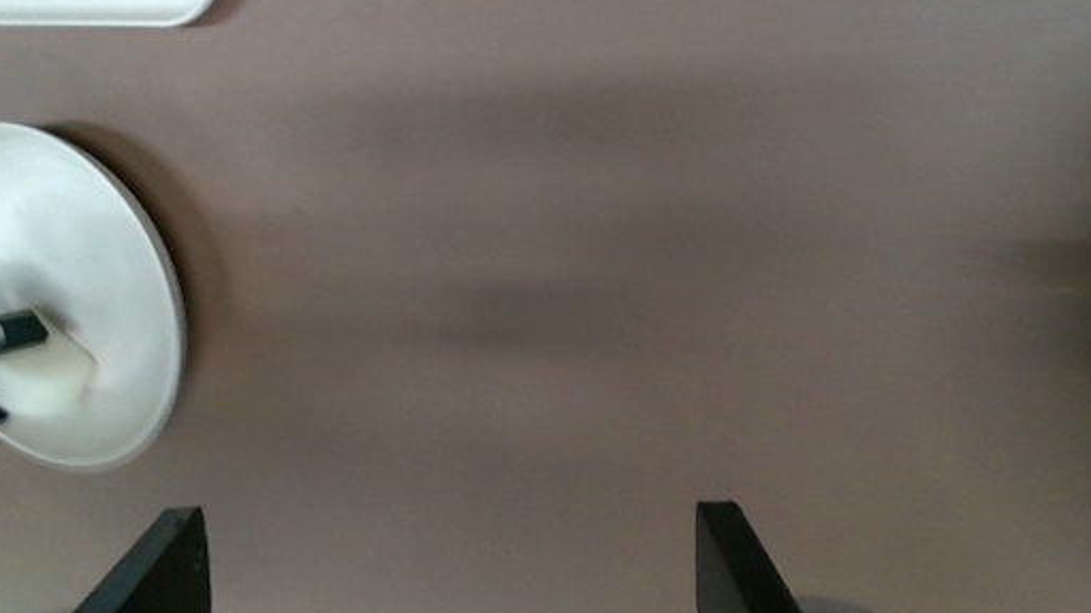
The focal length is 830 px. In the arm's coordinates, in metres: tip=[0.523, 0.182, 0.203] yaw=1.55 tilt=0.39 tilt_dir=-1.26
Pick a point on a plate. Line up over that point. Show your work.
Plate: at (16, 218)
Where the gripper would land: (651, 250)
Offset right in the image ≈ -0.358 m
Offset up in the image ≈ -0.012 m (measured in the arm's xy plane; from this camera angle, the point appears above the landing spot)
Image right, in the arm's axes = (cos(yaw), sin(yaw)) = (cos(1.55), sin(1.55)) = (0.021, 1.000)
Image up, in the arm's axes = (-sin(yaw), cos(yaw)) = (-1.000, 0.021)
Move = offset right × image right + offset up × image up = -0.358 × (0.021, 1.000) + (-0.012) × (-1.000, 0.021) = (0.004, -0.358) m
Target = tip + move = (0.523, 0.182) + (0.004, -0.358) = (0.527, -0.176) m
Length of the move = √(0.004² + (-0.358)²) = 0.358 m
Lined up already (within 0.02 m)? 0.358 ≥ 0.02, so no
